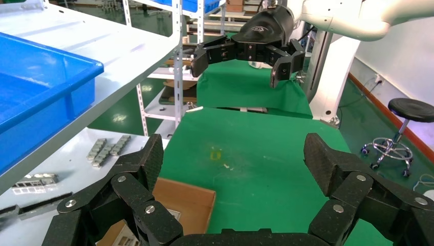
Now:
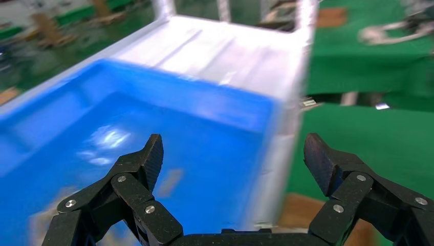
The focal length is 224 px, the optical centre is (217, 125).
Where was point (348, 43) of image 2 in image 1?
[239, 65]
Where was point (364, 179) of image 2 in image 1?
on the gripper
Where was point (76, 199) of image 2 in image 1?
on the gripper
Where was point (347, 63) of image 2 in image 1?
[238, 81]
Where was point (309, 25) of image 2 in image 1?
[177, 28]
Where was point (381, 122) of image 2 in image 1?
[250, 123]
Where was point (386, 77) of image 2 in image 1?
[268, 95]
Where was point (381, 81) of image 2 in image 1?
[265, 98]
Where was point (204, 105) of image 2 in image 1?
[40, 73]
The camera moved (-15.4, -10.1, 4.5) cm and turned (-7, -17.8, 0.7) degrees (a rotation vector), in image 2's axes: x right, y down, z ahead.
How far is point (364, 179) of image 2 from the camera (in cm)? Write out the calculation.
Same point in image 1: it moves with the camera, so can't triangulate
Depth ~ 10.1 cm
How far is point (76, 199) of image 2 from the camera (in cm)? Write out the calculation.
Same point in image 1: it moves with the camera, so can't triangulate
Depth ~ 9.3 cm
